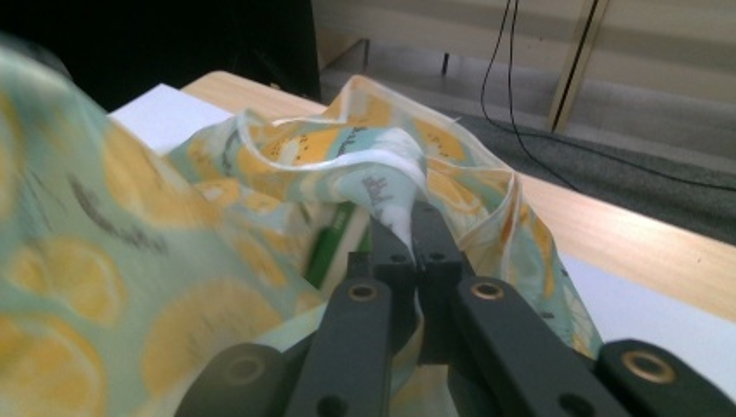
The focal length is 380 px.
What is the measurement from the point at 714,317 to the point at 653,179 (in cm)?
124.3

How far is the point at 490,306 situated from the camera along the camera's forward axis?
68 millimetres

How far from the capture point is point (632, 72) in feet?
3.95

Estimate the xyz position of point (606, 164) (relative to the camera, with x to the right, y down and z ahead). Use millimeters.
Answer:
(871, -164, 1355)

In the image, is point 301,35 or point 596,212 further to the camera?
point 301,35

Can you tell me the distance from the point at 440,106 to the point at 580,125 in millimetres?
572

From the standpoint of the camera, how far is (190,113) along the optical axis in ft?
1.81

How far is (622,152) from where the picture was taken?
1.39 meters

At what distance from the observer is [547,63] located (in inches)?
52.35

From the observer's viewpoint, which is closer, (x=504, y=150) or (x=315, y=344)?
(x=315, y=344)

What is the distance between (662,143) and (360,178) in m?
1.71

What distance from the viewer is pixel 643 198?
123.2cm

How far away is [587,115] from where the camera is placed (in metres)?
1.54

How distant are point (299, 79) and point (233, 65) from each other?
0.27 metres

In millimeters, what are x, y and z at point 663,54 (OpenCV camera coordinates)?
(898, -466, 1127)

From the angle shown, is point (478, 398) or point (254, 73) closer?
point (478, 398)

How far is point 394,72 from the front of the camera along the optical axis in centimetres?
189.7
